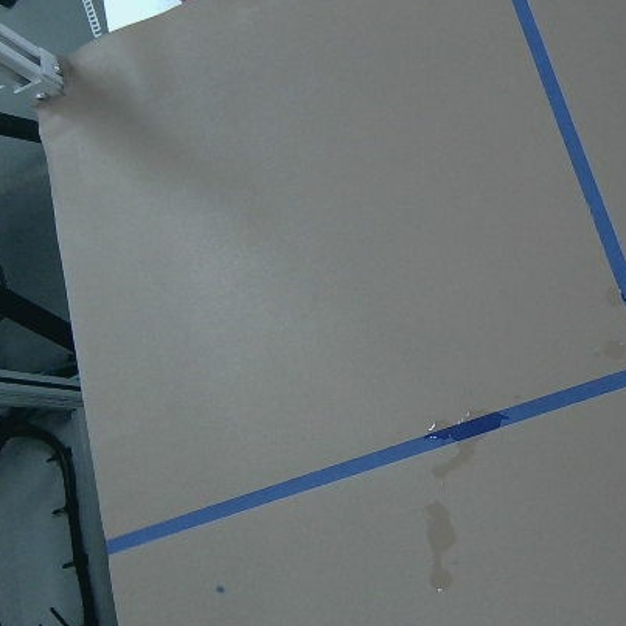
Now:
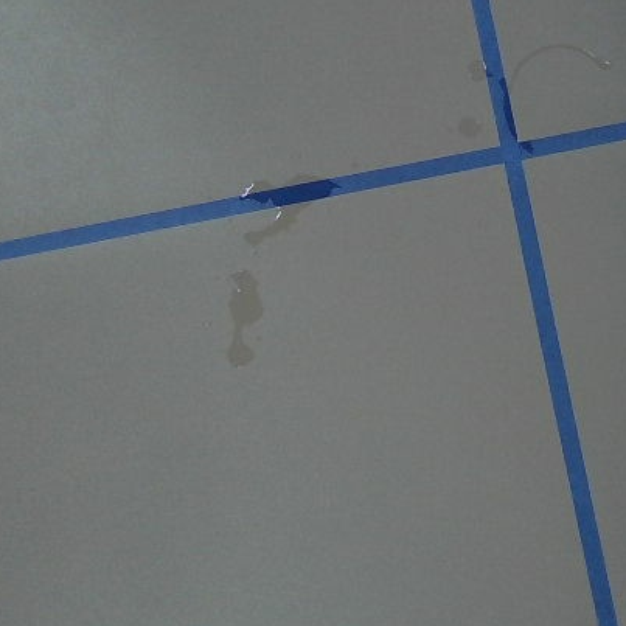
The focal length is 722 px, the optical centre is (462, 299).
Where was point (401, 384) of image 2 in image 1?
[587, 597]
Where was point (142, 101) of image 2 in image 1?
[338, 364]
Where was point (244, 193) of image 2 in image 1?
[428, 432]
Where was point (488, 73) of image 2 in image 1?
[625, 298]
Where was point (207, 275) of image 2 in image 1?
[405, 508]
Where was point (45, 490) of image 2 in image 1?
out of view
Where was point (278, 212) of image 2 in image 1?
[458, 446]
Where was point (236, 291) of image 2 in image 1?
[431, 520]
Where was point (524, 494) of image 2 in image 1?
out of view
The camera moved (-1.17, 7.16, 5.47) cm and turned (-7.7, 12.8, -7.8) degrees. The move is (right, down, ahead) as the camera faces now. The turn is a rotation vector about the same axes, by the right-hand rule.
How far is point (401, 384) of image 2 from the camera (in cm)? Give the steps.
Match in image 1: (587, 597)
Lens distortion: small
Without the rotation = (587, 597) rotated by (7.7, -12.8, 7.8) degrees = (390, 490)
Parallax in y = 490 - 384 = 106 px
Pixels from centre = 490 - 299 = 191 px
Depth = (focal length · move down - pixels from centre · move ahead) / parallax = (722 · 7.16 - 191 · 5.47) / 106 = (5169.52 - 1044.77) / 106 = 4124.75 / 106 = 38.9 cm
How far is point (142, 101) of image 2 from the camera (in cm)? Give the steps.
Match in image 1: (338, 364)
Lens distortion: small
Without the rotation = (338, 364) rotated by (7.7, -12.8, 7.8) degrees = (161, 238)
Parallax in y = 238 - 101 = 137 px
Pixels from centre = 238 - 299 = -61 px
Depth = (focal length · move down - pixels from centre · move ahead) / parallax = (722 · 7.16 - (-61) · 5.47) / 137 = (5169.52 - (-333.67)) / 137 = 5503.19 / 137 = 40.2 cm
